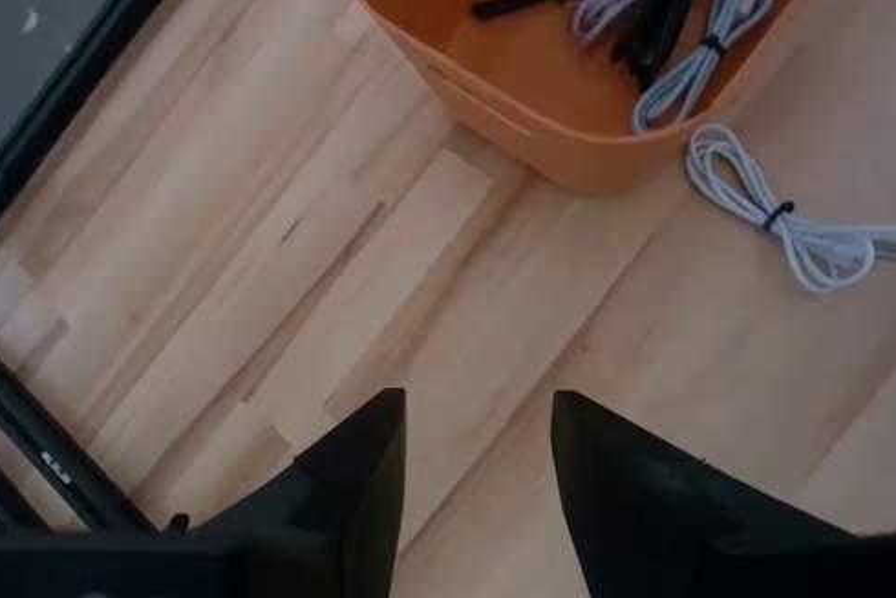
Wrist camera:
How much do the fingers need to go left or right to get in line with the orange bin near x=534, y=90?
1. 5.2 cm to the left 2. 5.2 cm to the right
2
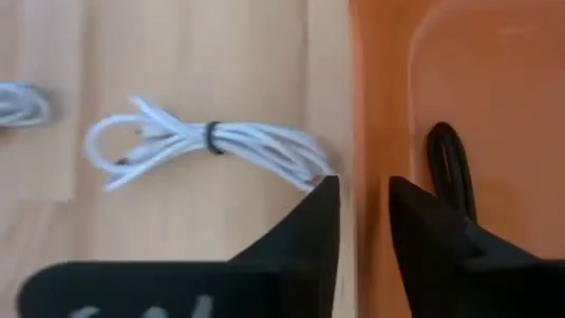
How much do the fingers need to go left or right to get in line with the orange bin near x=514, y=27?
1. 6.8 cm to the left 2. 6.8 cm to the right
2
